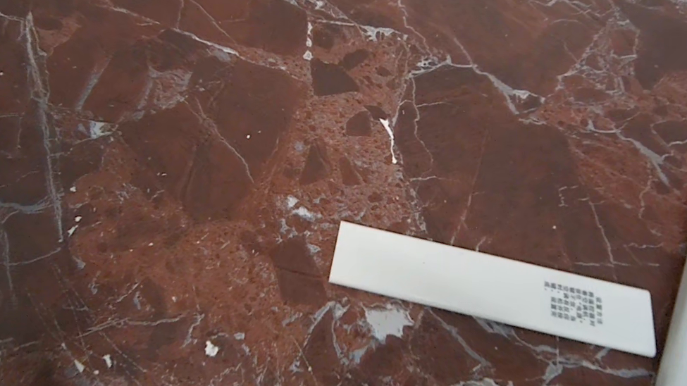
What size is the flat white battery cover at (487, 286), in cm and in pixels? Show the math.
Physical span ≈ 15.2 cm
Opposite edges: (335, 251), (654, 325)
Span in the image = √((654 − 335)² + (325 − 251)²) = 327 px
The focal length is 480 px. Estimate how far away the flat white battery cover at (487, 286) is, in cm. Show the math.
Depth = focal length × physical span ÷ span in the image = 480 × 15.2 ÷ 327 = 22.3 cm
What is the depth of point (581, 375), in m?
0.213
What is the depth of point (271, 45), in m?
0.285
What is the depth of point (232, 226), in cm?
23.2
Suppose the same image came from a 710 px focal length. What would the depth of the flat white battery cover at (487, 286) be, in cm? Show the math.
Depth = focal length × physical span ÷ span in the image = 710 × 15.2 ÷ 327 = 33.0 cm
